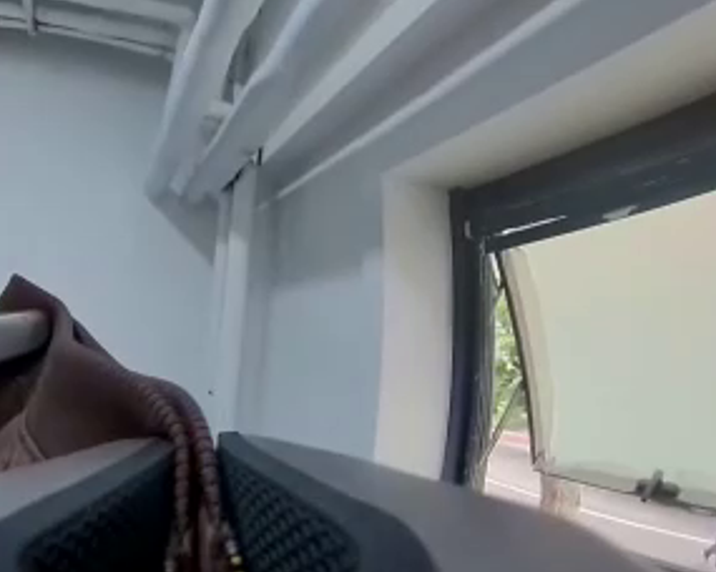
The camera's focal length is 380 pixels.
Prompt: Measure the surface at (x=119, y=279) to the surface at (x=300, y=365), straight line.
(1) 0.47 metres
(2) 0.22 metres
(3) 1.00 metres
Response: 3

Prompt: Measure the surface at (x=69, y=11) to the surface at (x=317, y=31), straight line.
(1) 0.69 metres
(2) 3.30 metres
(3) 1.51 metres
(4) 0.32 metres
Response: 3

Prompt: Measure the surface at (x=320, y=219) to the surface at (x=214, y=209), straight line.
(1) 0.85 metres
(2) 0.41 metres
Response: 1

Prompt: depth from camera for the surface at (x=300, y=365)
(1) 6.42 metres
(2) 2.98 metres
(3) 1.38 metres
Response: 3

Prompt: Please compare the surface at (x=320, y=219) and the surface at (x=214, y=209) and say which is nearer to the camera.
(1) the surface at (x=320, y=219)
(2) the surface at (x=214, y=209)
Response: 1

Prompt: Tell me how far into the scene the surface at (x=224, y=294) sits, measured from the camera.
(1) 2.35 metres
(2) 1.44 metres
(3) 0.89 metres
Response: 2

Prompt: please estimate depth for the surface at (x=69, y=11)
(1) 0.28 metres
(2) 0.45 metres
(3) 1.18 metres
(4) 0.73 metres
Response: 3

Prompt: the depth at the surface at (x=119, y=279)?
(1) 1.59 metres
(2) 3.30 metres
Response: 1

